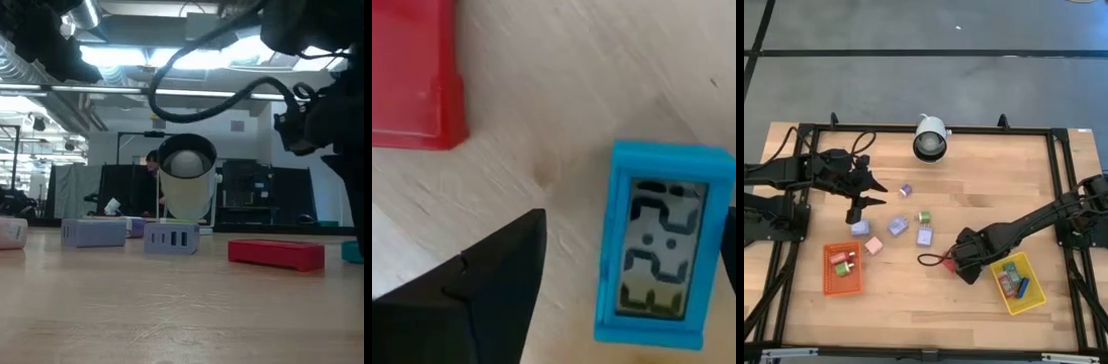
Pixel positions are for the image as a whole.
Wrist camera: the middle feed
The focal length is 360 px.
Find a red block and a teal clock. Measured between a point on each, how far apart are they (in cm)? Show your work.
Red block: at (389, 56), depth ≈ 8.8 cm
Teal clock: at (660, 242), depth ≈ 10.6 cm
Difference across the image ≈ 8.6 cm
Depth difference = 10.6 - 8.8 = 1.8 cm
Straight-line distance = √(difference across the image² + depth difference²) = √(8.6² + 1.8²) = 8.8 cm
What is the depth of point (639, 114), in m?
0.107
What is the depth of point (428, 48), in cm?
8.8
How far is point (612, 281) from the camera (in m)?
0.109
